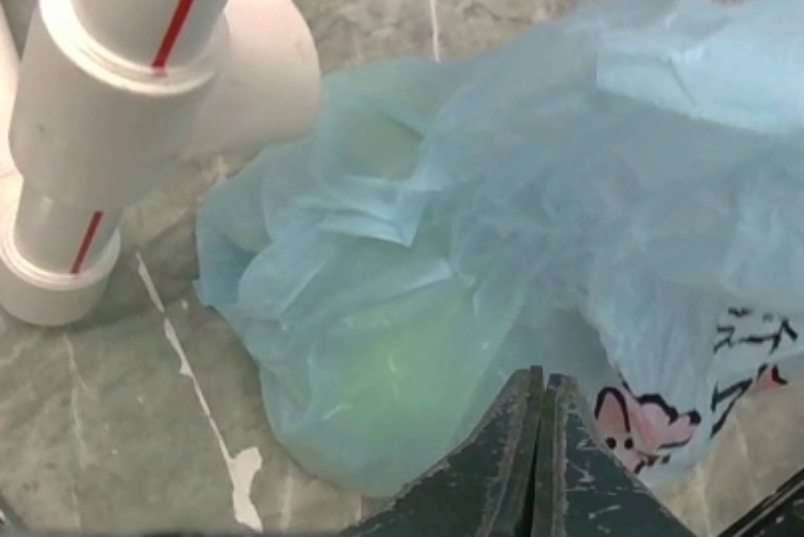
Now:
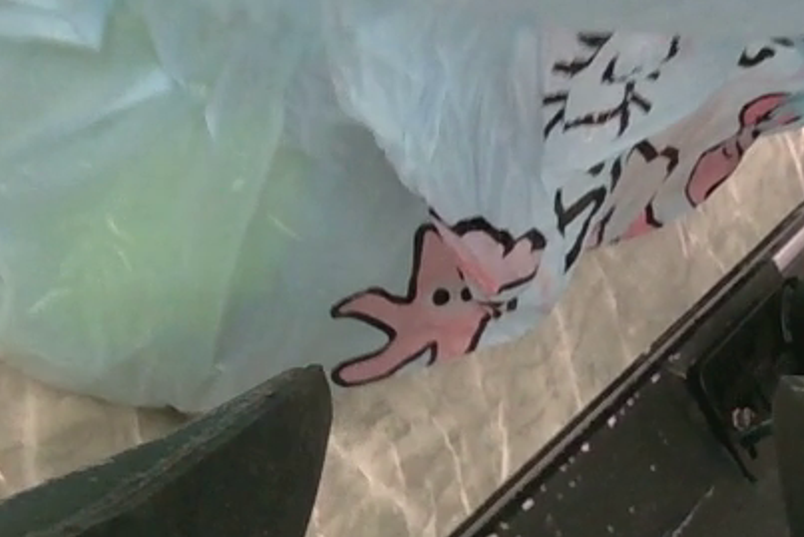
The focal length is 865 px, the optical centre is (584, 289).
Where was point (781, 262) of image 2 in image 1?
out of view
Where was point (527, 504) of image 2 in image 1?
out of view
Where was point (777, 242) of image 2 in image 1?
out of view
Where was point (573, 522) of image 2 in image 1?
out of view
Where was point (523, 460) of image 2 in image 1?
out of view
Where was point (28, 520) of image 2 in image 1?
on the gripper
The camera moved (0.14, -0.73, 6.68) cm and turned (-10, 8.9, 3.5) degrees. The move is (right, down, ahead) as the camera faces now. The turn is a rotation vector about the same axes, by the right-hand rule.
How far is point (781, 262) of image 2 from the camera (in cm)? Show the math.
Match in image 1: out of view, so can't triangulate
Depth ~ 50.9 cm
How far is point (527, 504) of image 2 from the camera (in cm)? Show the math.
Match in image 1: out of view, so can't triangulate
Depth ~ 35.0 cm
